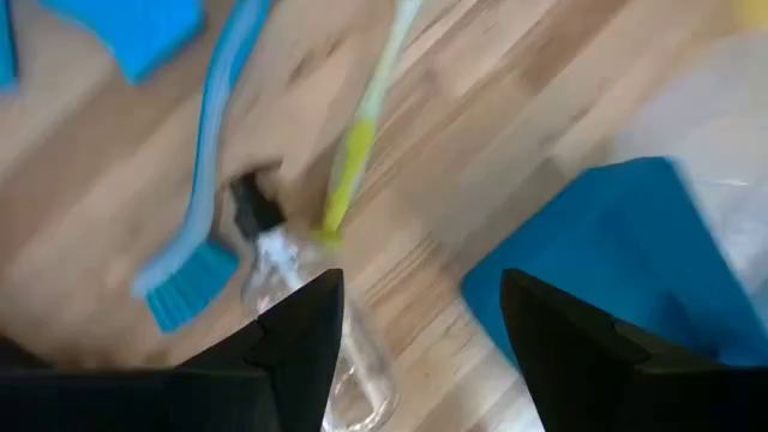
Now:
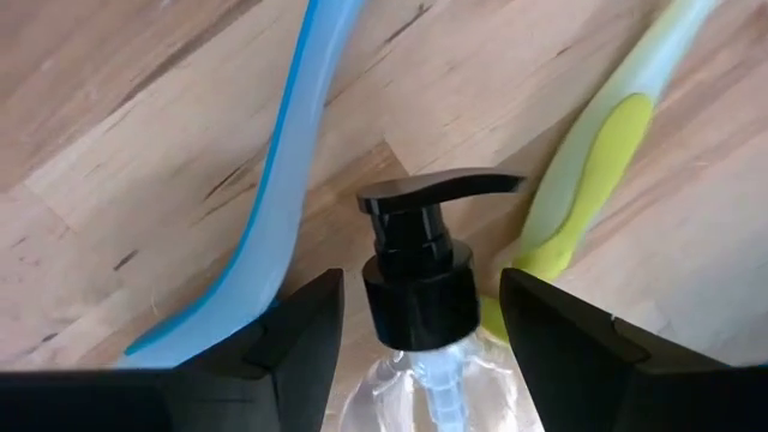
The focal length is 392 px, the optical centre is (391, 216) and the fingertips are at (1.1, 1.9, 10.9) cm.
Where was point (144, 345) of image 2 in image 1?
[154, 266]
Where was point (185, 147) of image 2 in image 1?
[163, 167]
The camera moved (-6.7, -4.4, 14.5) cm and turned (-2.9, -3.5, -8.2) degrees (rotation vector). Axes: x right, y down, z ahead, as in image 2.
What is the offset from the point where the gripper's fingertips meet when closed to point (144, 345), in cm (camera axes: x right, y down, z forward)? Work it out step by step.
Same point in image 1: (154, 266)
Lens distortion: small
Without the rotation = (154, 266) rotated by (2.9, 3.5, 8.2) degrees = (183, 213)
Shift in y = 213 - 345 = -132 px
Pixels from centre = 213 - 216 = -3 px
Depth = (focal length · move down - pixels from centre · move ahead) / shift = (392 · (-4.4) - (-3) · 14.5) / (-132) = (-1724.8 - (-43.5)) / (-132) = -1681.3 / (-132) = 12.7 cm
Right of the camera = (x - centre x) · depth / focal length = (144 - 391) · 12.7 / 392 = -8.0 cm
Down from the camera = (y - centre y) · depth / focal length = (345 - 216) · 12.7 / 392 = 4.2 cm
Offset = (right, down, depth) - fingertips = (-8.0, 4.2, 12.7) - (1.1, 1.9, 10.9) = (-9.1, 2.3, 1.8) cm
Would the fingertips close on that exact spot? no
